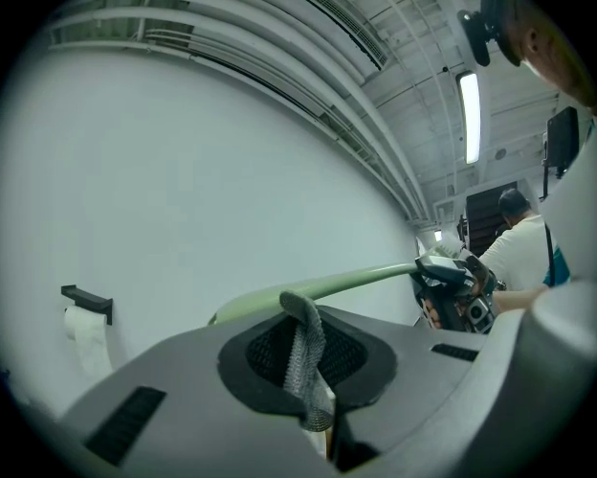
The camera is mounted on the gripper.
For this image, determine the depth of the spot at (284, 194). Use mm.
744 mm.
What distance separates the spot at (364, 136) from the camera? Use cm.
104.6 cm.
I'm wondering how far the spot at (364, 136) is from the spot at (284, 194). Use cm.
99.2 cm.
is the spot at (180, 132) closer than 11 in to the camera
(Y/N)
N.
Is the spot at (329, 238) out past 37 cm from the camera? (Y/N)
Y.
